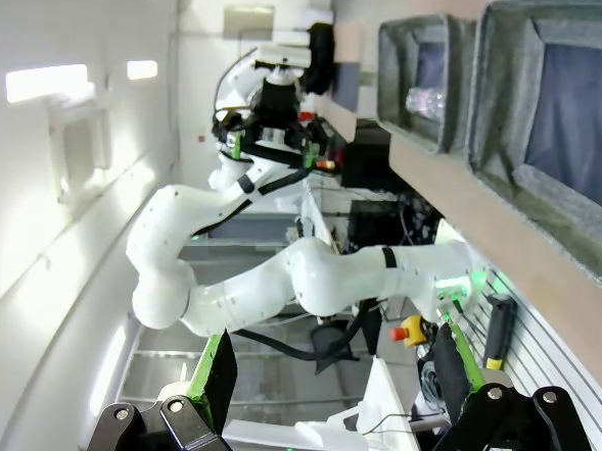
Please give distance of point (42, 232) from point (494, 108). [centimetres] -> 254
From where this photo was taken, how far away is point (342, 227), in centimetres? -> 315
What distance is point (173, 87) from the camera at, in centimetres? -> 514
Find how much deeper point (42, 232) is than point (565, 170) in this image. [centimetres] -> 171
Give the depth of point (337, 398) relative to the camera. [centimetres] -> 304
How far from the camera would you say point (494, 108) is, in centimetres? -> 41
